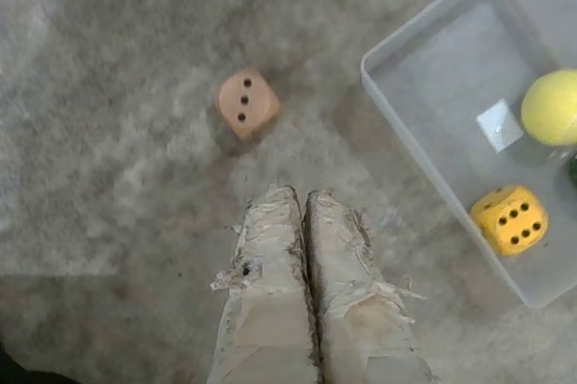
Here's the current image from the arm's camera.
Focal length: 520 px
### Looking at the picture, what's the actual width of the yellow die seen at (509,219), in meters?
Approx. 0.056 meters.

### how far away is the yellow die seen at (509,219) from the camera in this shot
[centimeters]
Approx. 45.5 centimeters.

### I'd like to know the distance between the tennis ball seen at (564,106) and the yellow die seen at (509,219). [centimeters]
Approx. 10.4 centimeters.

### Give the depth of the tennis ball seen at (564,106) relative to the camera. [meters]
Approx. 0.435 meters.

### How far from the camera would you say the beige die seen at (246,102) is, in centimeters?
Approx. 45.6 centimeters.

